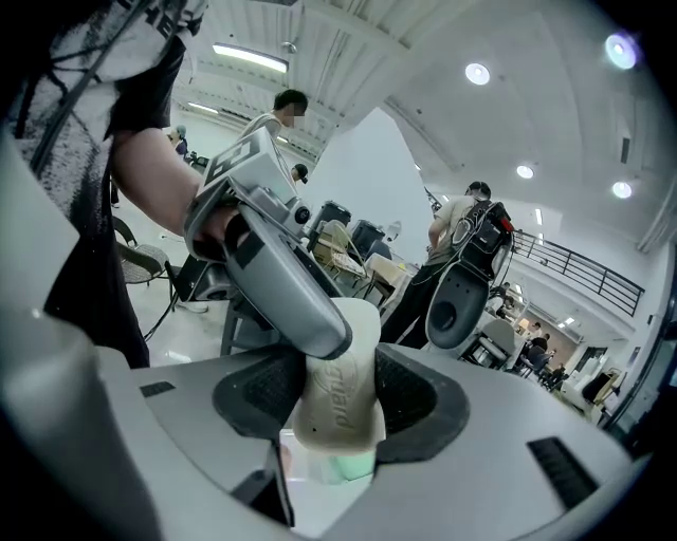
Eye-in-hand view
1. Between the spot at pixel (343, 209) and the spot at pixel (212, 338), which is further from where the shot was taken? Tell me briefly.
The spot at pixel (343, 209) is further away.
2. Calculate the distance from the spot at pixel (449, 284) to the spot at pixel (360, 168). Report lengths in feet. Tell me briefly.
Roughly 9.3 ft.
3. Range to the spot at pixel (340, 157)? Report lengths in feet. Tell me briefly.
8.0 ft from the camera.
